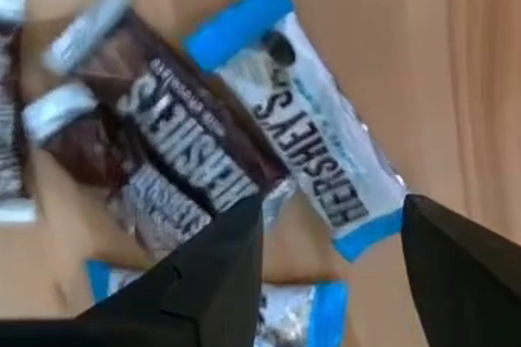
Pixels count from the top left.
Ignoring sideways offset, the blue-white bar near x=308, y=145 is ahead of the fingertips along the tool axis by 59 mm.
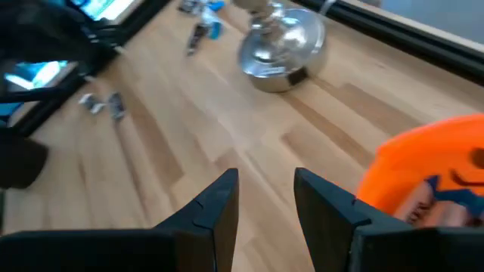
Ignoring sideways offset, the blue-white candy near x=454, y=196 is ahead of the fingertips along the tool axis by 70 mm.
